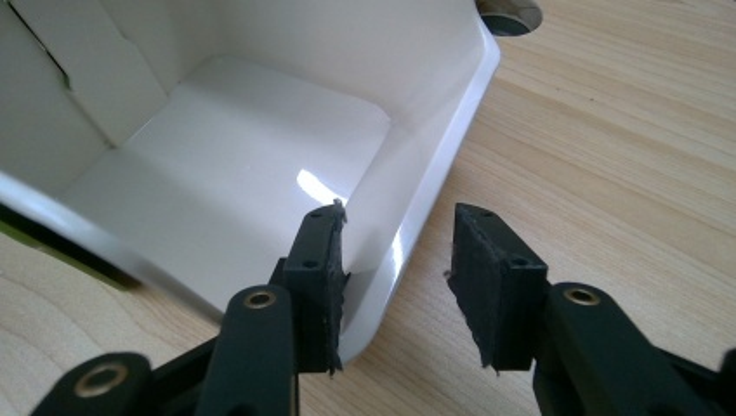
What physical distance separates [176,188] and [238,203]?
0.032 metres

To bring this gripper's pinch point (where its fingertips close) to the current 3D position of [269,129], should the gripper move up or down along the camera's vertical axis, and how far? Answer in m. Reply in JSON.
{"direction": "up", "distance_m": 0.047}

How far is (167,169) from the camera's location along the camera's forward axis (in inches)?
7.12

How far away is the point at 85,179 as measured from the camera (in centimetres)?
17.7

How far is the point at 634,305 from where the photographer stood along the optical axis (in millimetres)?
143

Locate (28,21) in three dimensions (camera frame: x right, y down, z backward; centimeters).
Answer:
(-12.7, -7.0, -14.1)

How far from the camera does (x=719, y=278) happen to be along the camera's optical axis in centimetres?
14.7

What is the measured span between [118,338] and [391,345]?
104 mm

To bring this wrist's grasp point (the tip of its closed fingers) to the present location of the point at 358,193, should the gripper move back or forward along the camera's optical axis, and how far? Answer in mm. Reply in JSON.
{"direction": "forward", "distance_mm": 57}

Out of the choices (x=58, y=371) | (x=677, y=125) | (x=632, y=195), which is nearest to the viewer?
(x=58, y=371)

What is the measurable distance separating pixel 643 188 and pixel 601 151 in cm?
2.5

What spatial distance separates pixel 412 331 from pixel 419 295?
0.047 ft

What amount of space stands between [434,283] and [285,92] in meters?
0.130

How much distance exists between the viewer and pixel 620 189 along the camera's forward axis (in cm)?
17.0

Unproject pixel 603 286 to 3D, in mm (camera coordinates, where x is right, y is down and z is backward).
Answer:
(92, 31, -147)

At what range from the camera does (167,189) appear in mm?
175

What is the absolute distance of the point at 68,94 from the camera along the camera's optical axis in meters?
0.162

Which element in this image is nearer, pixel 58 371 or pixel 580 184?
pixel 58 371

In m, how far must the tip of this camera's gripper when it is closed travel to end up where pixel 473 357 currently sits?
0.060

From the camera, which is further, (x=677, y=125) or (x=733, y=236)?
(x=677, y=125)

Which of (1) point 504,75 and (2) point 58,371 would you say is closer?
(2) point 58,371

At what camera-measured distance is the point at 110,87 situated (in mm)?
175

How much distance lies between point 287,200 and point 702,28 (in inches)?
10.49

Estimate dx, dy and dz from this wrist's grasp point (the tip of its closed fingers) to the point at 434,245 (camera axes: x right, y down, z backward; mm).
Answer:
(19, 9, -46)

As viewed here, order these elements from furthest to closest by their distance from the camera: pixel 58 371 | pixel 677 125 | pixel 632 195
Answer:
pixel 677 125
pixel 632 195
pixel 58 371

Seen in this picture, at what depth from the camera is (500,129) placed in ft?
0.627

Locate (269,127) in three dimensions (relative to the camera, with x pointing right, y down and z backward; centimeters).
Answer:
(-5.0, -4.1, -19.3)
